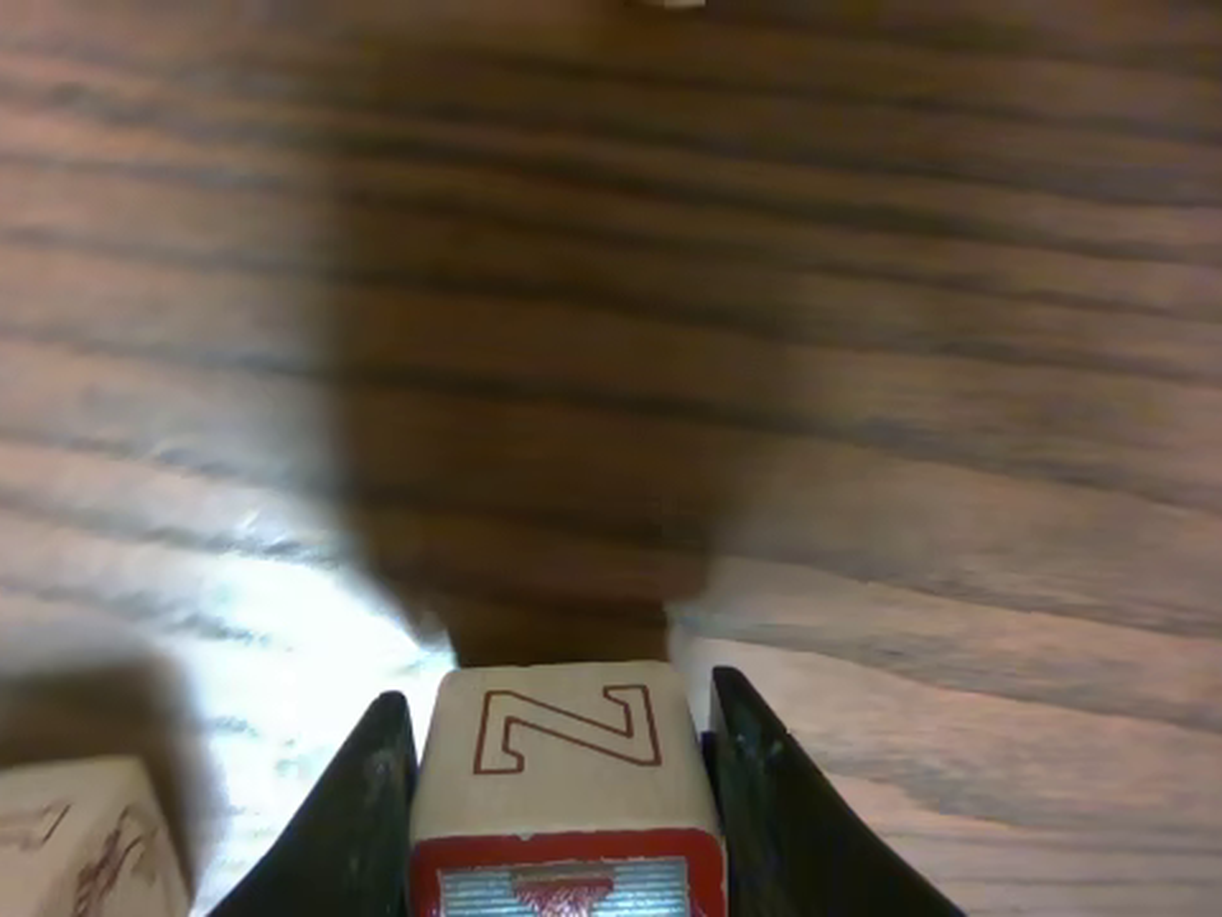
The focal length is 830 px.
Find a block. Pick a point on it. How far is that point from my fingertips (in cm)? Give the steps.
Where the fingertips would meet: pixel (532, 758), depth ≈ 9.5 cm
Block: pixel (561, 803), depth ≈ 7.6 cm
Ahead = object depth − fingertip depth = 7.6 − 9.5 = -1.9 cm
Right of the fingertips ≈ 0.3 cm
Down from the fingertips ≈ -0.3 cm
Straight-line distance = √(ahead² + right² + down²) = √((-1.9)² + 0.3² + (-0.3)²) = 1.9 cm
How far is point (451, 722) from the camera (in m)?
0.087
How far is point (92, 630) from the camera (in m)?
0.108
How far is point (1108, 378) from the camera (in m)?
0.104
